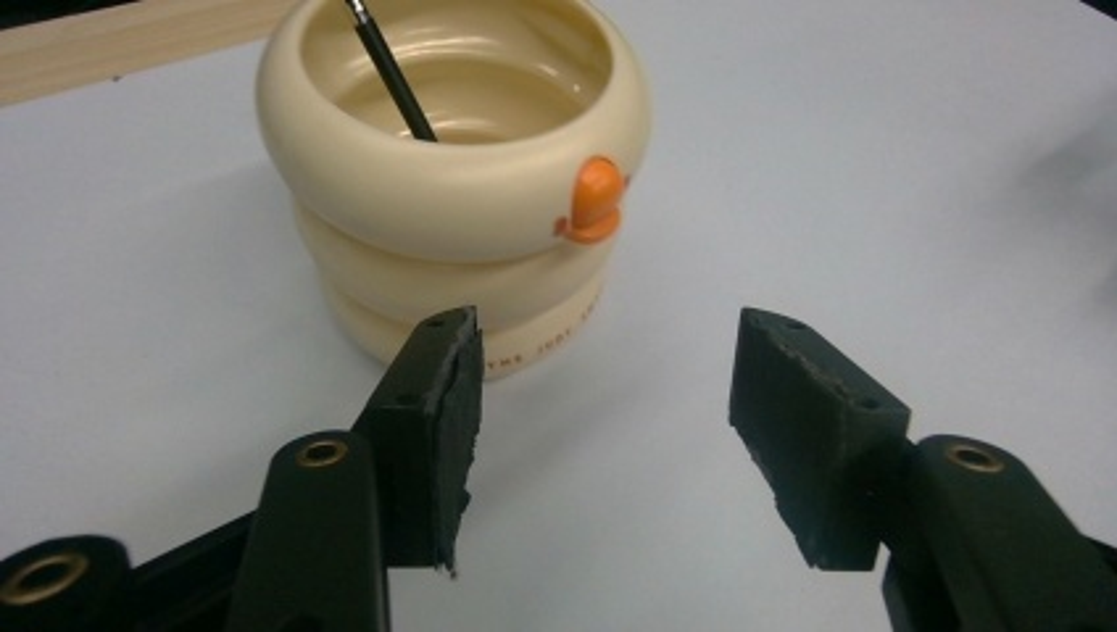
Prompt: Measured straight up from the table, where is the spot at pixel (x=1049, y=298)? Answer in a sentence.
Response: It's 0.0 cm up.

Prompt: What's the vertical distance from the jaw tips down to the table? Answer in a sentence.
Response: I'd estimate 9.0 cm.

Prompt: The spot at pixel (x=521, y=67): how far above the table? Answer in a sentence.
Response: Its height is 7.0 cm.

